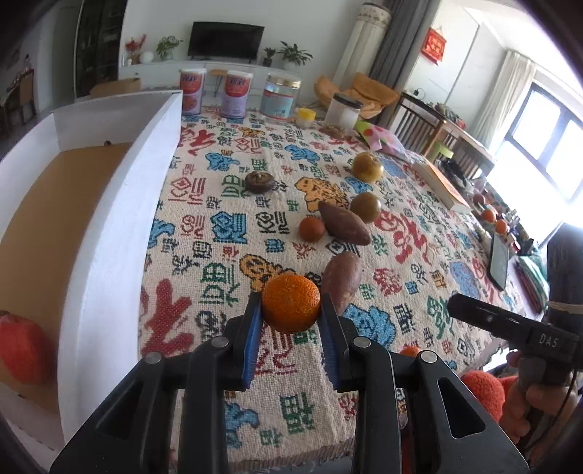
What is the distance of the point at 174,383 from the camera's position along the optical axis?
59 millimetres

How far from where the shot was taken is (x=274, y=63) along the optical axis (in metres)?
2.153

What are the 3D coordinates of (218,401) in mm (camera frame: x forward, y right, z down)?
(50, -20, 45)

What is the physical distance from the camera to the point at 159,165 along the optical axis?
246mm

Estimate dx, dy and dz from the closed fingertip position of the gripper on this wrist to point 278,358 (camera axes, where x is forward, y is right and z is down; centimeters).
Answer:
(5.3, -0.9, 7.1)

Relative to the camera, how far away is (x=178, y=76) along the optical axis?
75.79 inches

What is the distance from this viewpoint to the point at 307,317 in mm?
110

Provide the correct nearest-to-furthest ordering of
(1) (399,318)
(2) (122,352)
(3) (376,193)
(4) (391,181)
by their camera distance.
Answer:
(2) (122,352)
(1) (399,318)
(3) (376,193)
(4) (391,181)

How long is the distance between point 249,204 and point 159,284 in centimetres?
16.1

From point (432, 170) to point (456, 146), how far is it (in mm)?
3047

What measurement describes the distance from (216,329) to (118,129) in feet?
1.324

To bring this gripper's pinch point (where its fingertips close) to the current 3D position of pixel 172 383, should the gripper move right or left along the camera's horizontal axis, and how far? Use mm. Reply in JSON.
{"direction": "left", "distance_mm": 40}

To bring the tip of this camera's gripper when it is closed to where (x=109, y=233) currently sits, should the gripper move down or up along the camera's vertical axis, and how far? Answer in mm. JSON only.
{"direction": "up", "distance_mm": 40}

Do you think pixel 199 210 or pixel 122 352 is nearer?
pixel 122 352

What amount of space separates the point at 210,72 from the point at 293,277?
2780 millimetres

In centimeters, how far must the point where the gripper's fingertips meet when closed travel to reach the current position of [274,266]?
11.9

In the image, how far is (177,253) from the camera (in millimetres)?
224

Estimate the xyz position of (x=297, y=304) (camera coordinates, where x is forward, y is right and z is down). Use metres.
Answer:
(0.110, 0.004, 0.032)

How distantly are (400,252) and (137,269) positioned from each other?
0.353 meters

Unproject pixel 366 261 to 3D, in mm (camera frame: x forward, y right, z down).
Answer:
(290, 105, 28)

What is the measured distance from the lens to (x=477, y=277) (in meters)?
0.348

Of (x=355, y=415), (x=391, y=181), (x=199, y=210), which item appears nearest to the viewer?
(x=355, y=415)

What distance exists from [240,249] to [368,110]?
6.475ft

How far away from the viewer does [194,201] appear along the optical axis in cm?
27.9

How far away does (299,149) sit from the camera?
1.479ft

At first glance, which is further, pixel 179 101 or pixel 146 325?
pixel 179 101

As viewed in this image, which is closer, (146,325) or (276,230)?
(146,325)
